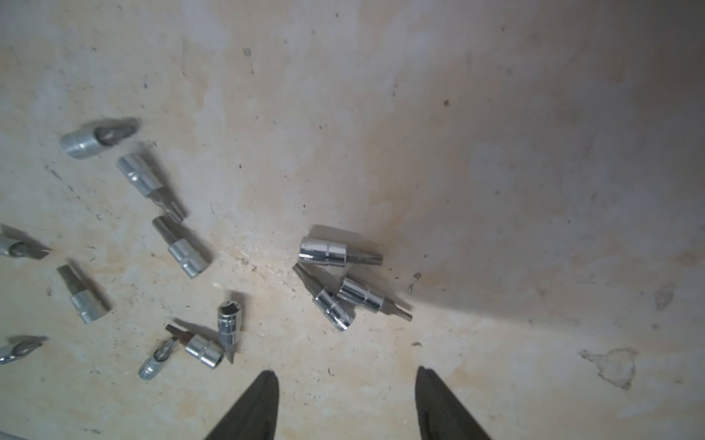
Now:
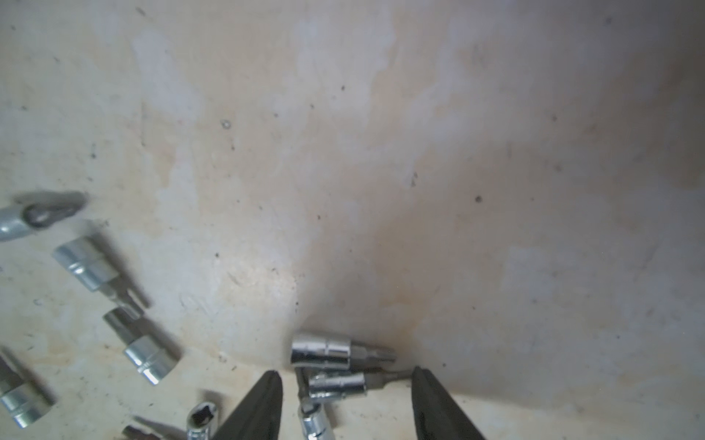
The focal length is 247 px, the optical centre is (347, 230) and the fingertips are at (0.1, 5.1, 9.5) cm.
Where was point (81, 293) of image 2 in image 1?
[134, 206]
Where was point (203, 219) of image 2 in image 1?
[229, 135]
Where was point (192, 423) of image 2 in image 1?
[221, 313]
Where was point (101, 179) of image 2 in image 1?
[151, 105]
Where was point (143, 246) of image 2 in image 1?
[182, 162]
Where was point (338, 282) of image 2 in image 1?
[337, 185]
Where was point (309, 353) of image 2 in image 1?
[314, 252]
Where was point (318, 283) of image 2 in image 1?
[321, 187]
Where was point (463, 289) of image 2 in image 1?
[438, 184]
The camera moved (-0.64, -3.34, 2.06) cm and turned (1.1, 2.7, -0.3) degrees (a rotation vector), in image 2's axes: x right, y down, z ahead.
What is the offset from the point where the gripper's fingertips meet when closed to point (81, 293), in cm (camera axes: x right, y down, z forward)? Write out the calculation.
In image 1: (134, 206)
Lens distortion: small
Corrected for the turn = (134, 206) rotated by (-1.1, -2.7, 0.3) degrees = (113, 209)
Shift in y = 209 - 293 = -84 px
Pixels from centre = 209 - 230 = -21 px
Depth = (focal length * move down - pixels from centre * move ahead) / shift = (247 * (-3.34) - (-21) * 2.06) / (-84) = (-824.98 - (-43.26)) / (-84) = -781.72 / (-84) = 9.3 cm
Right of the camera ~ -10.1 cm
Down from the camera ~ 2.2 cm
From the fingertips = (right, down, depth) - fingertips = (-10.1, 2.2, 9.3) - (0.1, 5.1, 9.5) = (-10.2, -2.9, -0.2) cm
Between the fingers? no
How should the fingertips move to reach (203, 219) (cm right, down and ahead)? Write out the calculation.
In image 1: (229, 135)
Lens distortion: small, but non-square pixels can throw off triangulation
Depth by eye ~ 8.5 cm
Right of the camera = (x - centre x) * depth / focal length = (203 - 347) * 8.5 / 247 = -5.0 cm
Down from the camera = (y - centre y) * depth / focal length = (219 - 230) * 8.5 / 247 = -0.4 cm
From the fingertips = (right, down, depth) - fingertips = (-5.0, -0.4, 8.5) - (0.1, 5.1, 9.5) = (-5.1, -5.5, -1.0) cm
Between the fingers? no
